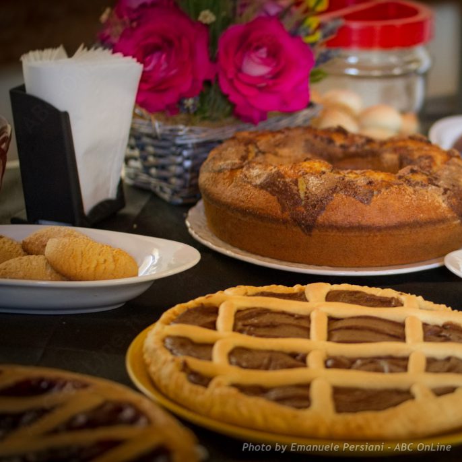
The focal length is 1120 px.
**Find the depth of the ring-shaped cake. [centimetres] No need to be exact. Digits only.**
102

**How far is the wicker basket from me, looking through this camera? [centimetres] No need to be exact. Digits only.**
117

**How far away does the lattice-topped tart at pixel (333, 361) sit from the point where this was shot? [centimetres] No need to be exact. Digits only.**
84

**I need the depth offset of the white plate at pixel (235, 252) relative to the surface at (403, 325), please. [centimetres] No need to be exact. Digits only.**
16

